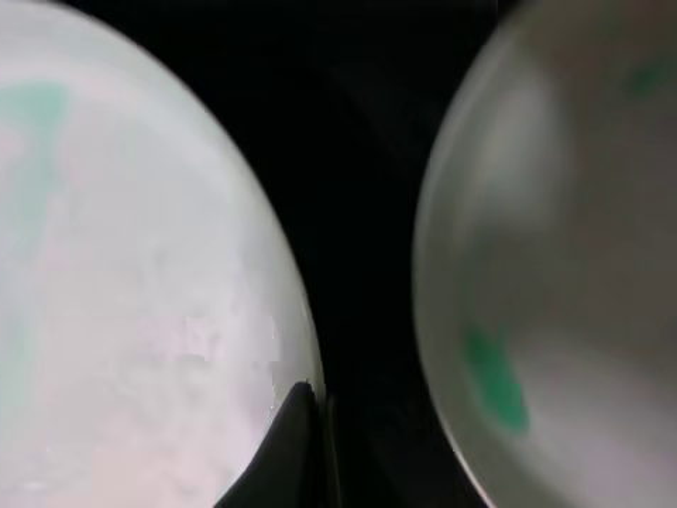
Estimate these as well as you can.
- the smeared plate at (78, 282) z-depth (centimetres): 10.7
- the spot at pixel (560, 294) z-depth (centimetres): 12.8
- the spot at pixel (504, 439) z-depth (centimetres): 12.8
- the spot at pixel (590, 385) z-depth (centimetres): 12.7
